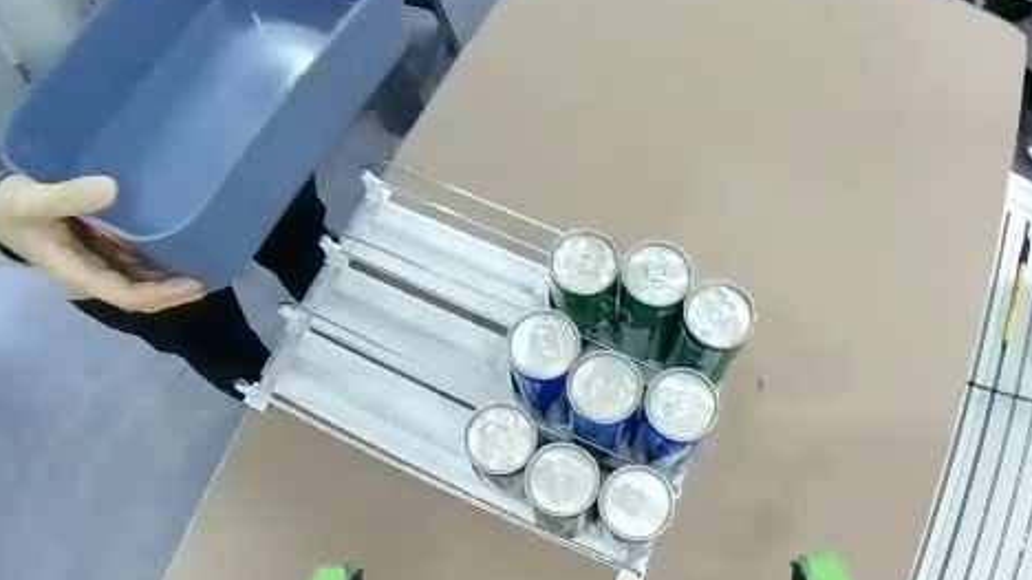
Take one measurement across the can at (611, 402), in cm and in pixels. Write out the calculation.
Physical span ≈ 5.1 cm
Opposite edges: (567, 393), (640, 409)
Apparent span = sqrt((640 - 567)^2 + (409 - 393)^2) = 75 px
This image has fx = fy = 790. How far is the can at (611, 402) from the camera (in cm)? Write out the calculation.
Distance = focal length * physical span / apparent span = 790 * 5.1 / 75 = 53.7 cm
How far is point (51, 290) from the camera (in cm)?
166.8
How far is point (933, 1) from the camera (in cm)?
84.6
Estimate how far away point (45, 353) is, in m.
1.61
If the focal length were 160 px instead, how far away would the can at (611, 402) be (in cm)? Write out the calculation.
Distance = focal length * physical span / apparent span = 160 * 5.1 / 75 = 10.9 cm
